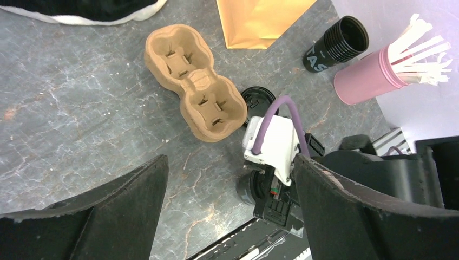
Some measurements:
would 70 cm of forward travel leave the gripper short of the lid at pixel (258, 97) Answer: no
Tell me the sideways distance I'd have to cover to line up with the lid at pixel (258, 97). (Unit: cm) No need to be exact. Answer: 6 cm to the right
